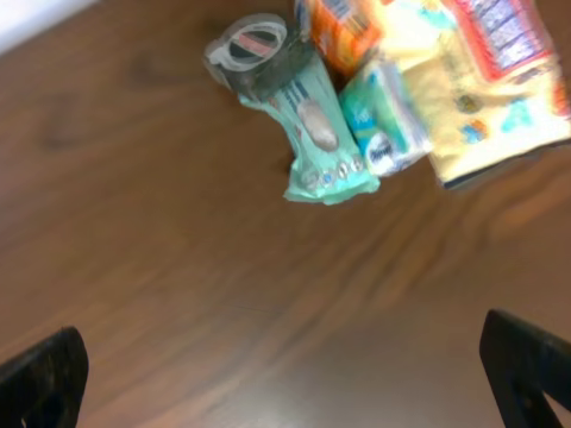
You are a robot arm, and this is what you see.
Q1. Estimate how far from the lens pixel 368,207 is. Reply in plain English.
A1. That's 31.5 cm.

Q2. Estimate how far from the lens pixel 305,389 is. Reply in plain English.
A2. That's 30.4 cm.

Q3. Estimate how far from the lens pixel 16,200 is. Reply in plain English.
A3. That's 30.7 cm.

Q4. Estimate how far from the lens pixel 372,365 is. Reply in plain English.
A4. That's 30.7 cm.

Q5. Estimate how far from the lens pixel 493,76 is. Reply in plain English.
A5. That's 26.1 cm.

